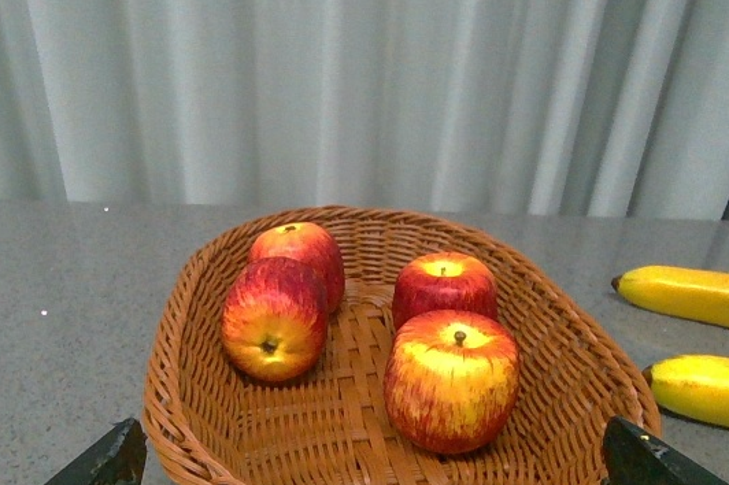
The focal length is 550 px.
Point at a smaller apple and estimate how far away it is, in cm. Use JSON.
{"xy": [303, 241], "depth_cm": 37.5}
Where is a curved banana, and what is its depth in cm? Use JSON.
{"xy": [707, 296], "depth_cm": 43.0}
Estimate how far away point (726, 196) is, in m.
0.652
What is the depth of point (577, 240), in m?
0.597
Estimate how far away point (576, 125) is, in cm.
62.2
